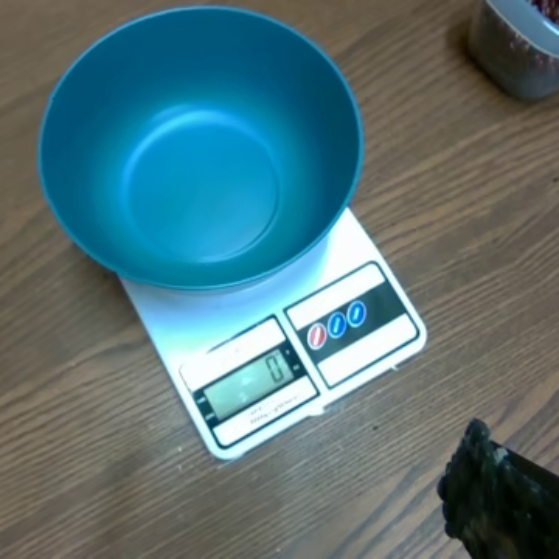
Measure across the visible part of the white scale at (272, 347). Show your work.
True span ≈ 15.1 cm
Opposite edges: (170, 375), (384, 261)
Apparent span = √((384 − 170)² + (375 − 261)²) = 242 px
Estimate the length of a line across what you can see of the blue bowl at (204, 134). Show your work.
True span ≈ 16.6 cm
Opposite edges: (39, 147), (362, 147)
Apparent span = 362 − 39 = 323 px
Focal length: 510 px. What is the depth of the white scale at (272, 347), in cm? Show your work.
Depth = focal length × true span / apparent span = 510 × 15.1 / 242 = 31.8 cm
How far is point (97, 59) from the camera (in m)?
0.283
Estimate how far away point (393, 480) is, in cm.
29.8
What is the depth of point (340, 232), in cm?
32.5
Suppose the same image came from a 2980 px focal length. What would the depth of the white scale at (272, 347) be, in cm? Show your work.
Depth = focal length × true span / apparent span = 2980 × 15.1 / 242 = 185.9 cm
